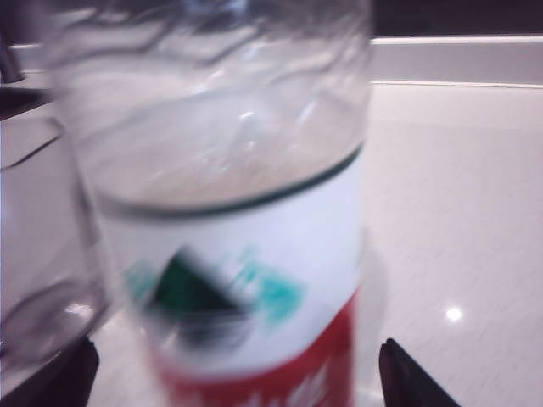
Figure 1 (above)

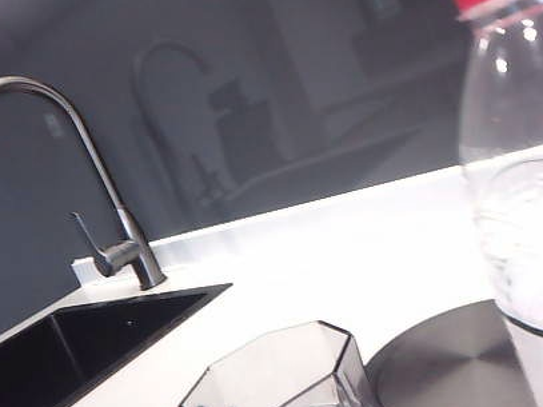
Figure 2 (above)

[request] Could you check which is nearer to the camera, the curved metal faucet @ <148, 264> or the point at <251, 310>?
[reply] Comparing the curved metal faucet @ <148, 264> with the point at <251, 310>, the nearer to the camera is the point at <251, 310>.
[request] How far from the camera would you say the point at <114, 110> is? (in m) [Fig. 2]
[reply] Judging by eye, the point at <114, 110> is 0.981 m from the camera.
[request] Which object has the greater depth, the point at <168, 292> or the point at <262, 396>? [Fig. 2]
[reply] Checking the point at <168, 292> against the point at <262, 396>, the farther from the camera turns out to be the point at <168, 292>.
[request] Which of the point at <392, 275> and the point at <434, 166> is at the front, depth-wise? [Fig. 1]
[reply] Of the point at <392, 275> and the point at <434, 166>, the lower depth value goes to the point at <392, 275>.
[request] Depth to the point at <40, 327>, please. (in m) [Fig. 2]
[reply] Judging by eye, the point at <40, 327> is 1.032 m from the camera.
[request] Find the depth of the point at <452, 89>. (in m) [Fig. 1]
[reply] The distance between the lens and the point at <452, 89> is 0.506 m.
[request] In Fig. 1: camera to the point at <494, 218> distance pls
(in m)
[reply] The point at <494, 218> sits 0.270 m from the camera.
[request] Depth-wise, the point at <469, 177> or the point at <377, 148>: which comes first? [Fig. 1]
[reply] Of the point at <469, 177> and the point at <377, 148>, the one in front from the camera's view is the point at <469, 177>.
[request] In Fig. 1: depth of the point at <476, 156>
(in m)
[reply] From the lens, the point at <476, 156> is about 0.350 m away.
